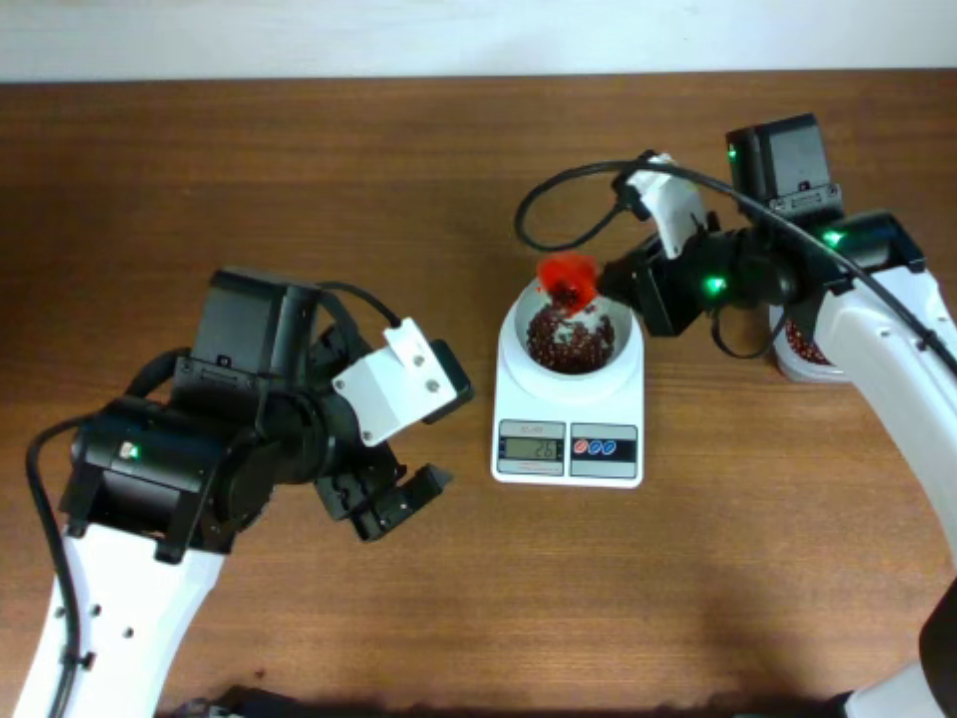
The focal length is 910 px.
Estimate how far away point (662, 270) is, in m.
0.686
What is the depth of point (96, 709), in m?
0.403
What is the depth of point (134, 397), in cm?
45.6
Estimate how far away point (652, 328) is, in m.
0.710
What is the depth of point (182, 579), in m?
0.421
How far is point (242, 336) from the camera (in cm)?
48.1
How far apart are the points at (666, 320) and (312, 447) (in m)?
0.291
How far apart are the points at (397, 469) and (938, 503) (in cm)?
31.3
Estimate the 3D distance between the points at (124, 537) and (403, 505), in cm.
20.7
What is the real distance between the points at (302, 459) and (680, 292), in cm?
31.9
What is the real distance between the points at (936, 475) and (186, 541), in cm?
38.1
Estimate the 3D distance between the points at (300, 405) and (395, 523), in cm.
10.5
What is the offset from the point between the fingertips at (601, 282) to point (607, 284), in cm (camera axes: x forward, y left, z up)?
-1.3, -0.4, -0.3
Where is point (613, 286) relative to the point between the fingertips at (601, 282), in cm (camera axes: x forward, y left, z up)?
-1.2, -0.9, -0.4
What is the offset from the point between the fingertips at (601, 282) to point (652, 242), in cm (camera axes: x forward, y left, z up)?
-7.4, -3.3, 2.5
